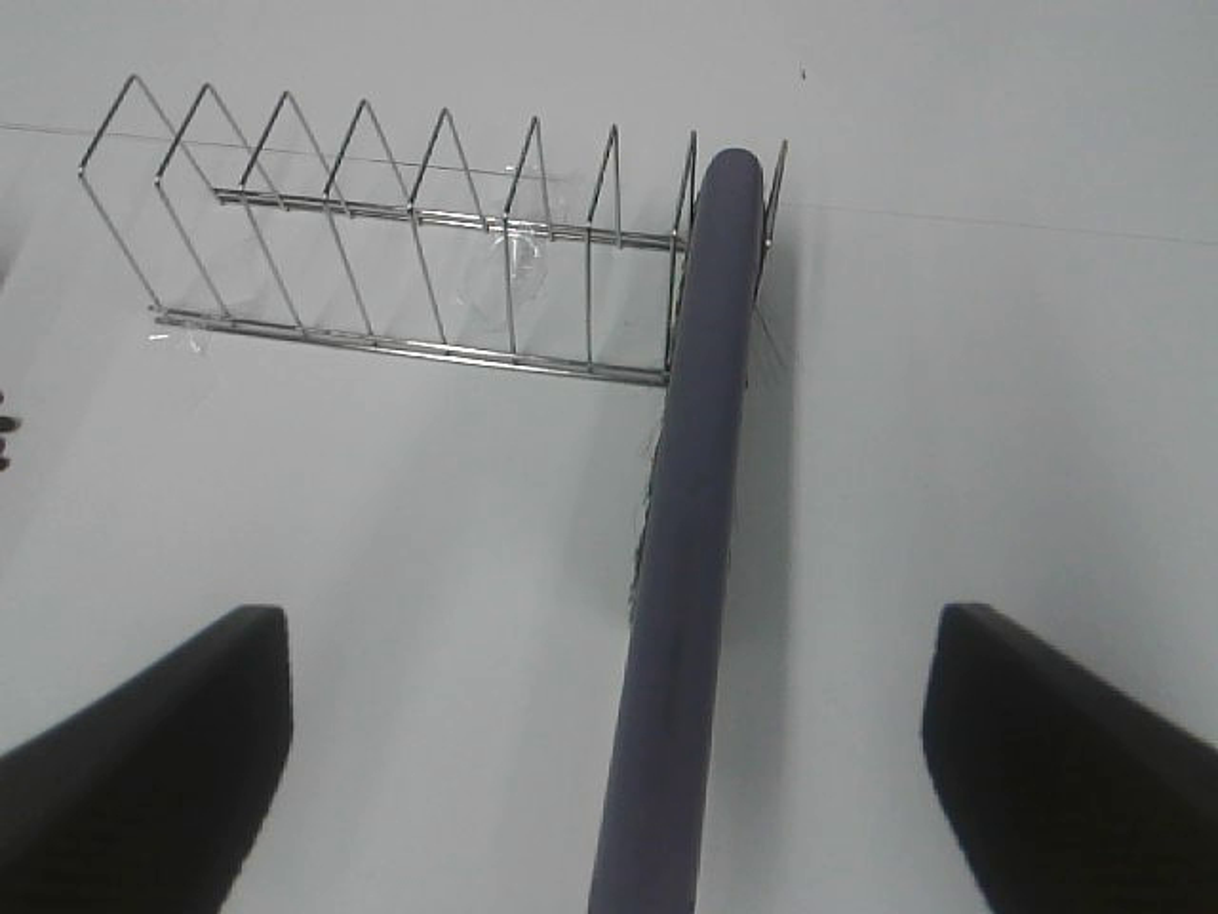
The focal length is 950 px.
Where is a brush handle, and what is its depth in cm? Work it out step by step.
Pixel: (686, 532)
Endpoints: (644, 528), (729, 537)
Apparent size = sqrt((729 - 644)**2 + (537 - 528)**2) = 85 px
Actual size ~ 3.0 cm
Depth = focal length * actual size / apparent size = 950 * 3.0 / 85 = 33.5 cm
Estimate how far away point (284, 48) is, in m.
0.570
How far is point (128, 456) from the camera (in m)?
0.451
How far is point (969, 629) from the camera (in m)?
0.109
